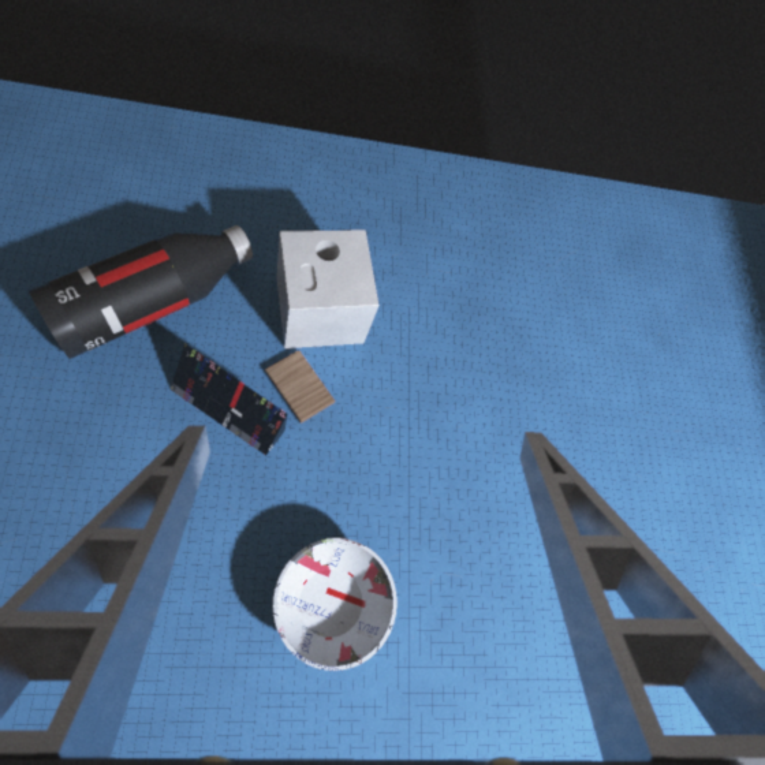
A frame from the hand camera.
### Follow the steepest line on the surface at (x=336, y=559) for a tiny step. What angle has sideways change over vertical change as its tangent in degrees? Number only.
38

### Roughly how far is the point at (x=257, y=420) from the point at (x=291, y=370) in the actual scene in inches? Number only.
2.3

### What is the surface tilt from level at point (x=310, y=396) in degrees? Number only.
0

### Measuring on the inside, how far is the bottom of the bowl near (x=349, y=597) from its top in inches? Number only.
1.2

